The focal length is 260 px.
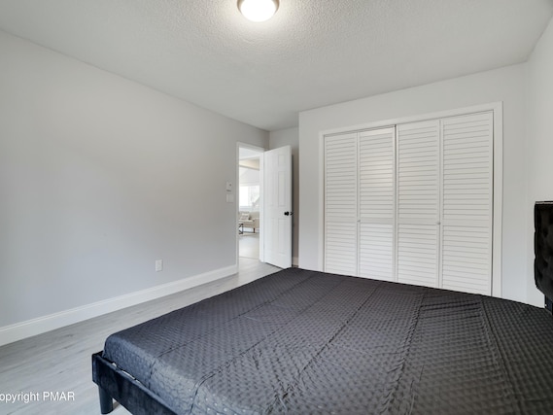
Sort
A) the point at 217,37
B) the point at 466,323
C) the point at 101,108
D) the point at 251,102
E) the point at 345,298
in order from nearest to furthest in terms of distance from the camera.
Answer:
the point at 466,323 → the point at 345,298 → the point at 217,37 → the point at 101,108 → the point at 251,102

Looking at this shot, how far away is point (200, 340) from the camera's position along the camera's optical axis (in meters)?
1.14

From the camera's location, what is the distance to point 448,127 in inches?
113

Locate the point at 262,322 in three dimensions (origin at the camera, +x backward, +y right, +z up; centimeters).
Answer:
(-134, -8, -60)

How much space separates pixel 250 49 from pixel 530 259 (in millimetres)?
3158

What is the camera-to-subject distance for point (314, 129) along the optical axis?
365 centimetres

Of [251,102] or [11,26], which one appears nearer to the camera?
[11,26]

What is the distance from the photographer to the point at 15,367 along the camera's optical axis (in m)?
1.66

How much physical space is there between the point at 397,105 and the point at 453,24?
1.13m

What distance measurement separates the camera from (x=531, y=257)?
2.45 m

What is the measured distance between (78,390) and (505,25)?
3.87 m

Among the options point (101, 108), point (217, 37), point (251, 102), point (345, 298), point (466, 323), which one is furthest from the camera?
point (251, 102)

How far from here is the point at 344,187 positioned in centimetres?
345

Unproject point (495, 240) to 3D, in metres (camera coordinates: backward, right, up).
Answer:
(-2.66, 2.15, -0.33)

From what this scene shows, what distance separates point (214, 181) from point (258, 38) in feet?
6.90

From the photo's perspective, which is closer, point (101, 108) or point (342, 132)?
point (101, 108)

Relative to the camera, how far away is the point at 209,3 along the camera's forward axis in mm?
1683

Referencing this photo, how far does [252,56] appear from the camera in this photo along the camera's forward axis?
2315 millimetres

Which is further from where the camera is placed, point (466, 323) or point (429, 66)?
point (429, 66)

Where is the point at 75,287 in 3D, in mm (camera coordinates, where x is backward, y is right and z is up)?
(-2296, -1893, -747)

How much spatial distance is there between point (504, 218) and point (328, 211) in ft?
5.89

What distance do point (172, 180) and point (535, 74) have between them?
3.72 meters

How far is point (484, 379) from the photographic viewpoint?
3.12 ft
